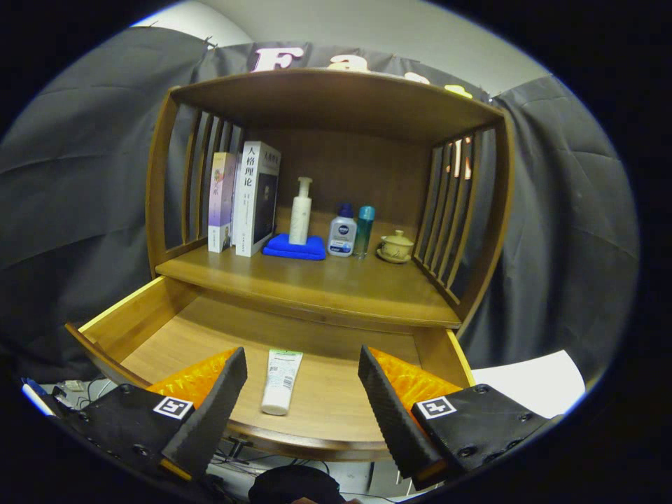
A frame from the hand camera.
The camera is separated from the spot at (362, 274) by 44.6 cm.
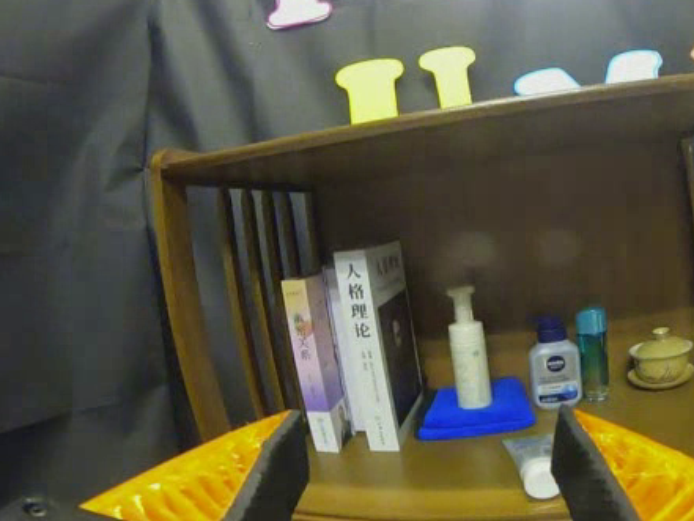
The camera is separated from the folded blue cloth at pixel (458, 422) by 56.1 cm.
